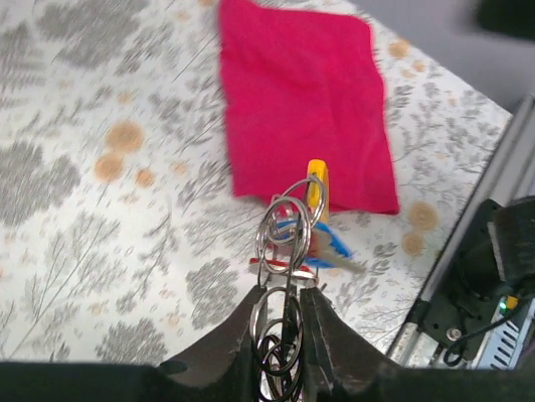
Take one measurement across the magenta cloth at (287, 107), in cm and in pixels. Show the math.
True size ≈ 20.4 cm
Opposite edges: (225, 113), (384, 100)
Apparent size = √((384 - 225)² + (113 - 100)²) = 160 px
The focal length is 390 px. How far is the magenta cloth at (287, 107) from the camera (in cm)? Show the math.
Distance = focal length · true size / apparent size = 390 · 20.4 / 160 = 49.7 cm
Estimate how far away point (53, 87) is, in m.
0.433
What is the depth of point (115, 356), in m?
0.359
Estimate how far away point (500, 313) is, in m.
0.457
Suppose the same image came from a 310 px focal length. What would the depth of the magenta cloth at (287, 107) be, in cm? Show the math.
Distance = focal length · true size / apparent size = 310 · 20.4 / 160 = 39.5 cm
